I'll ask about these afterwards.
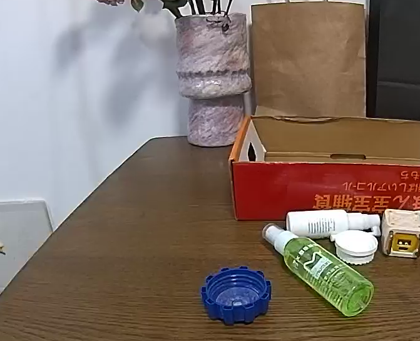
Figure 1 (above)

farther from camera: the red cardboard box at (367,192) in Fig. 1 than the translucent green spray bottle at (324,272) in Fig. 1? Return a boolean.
true

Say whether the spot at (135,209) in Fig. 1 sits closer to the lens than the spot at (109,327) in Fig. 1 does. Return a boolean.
false

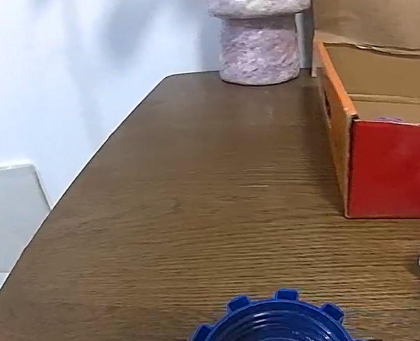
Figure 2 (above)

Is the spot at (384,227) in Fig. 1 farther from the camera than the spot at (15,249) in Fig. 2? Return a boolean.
false

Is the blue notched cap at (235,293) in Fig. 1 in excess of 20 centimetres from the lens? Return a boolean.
true

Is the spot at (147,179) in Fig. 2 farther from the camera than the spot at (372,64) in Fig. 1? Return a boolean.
false

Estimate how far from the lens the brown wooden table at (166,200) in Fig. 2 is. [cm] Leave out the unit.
28.1

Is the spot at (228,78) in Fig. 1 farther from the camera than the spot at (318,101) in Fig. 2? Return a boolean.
true

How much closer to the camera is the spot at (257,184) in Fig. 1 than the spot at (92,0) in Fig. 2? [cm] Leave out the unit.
17.0

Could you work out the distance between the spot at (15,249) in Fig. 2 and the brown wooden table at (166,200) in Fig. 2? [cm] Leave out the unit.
80.2

